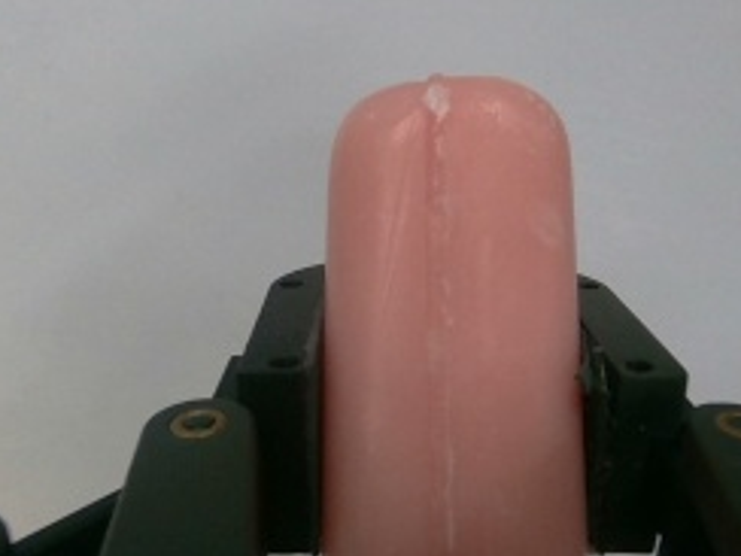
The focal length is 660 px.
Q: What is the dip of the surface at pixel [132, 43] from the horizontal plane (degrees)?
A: 0
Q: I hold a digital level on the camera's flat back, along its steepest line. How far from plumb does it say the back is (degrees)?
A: 69
